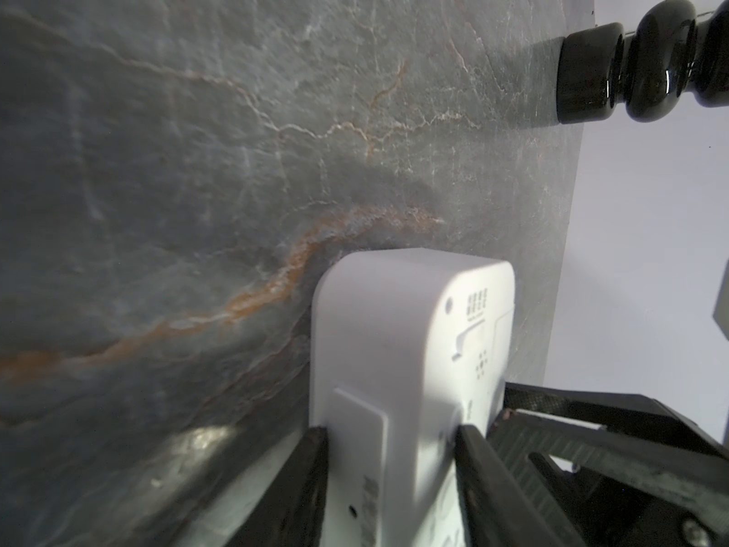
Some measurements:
Tell me the distance from the camera to the black pot at (653, 71).
27.8 cm.
Let me know the depth of the surface at (136, 466).
7.3 cm.
How far is the surface at (99, 420) from me, looking through this camera?
6.7 cm.
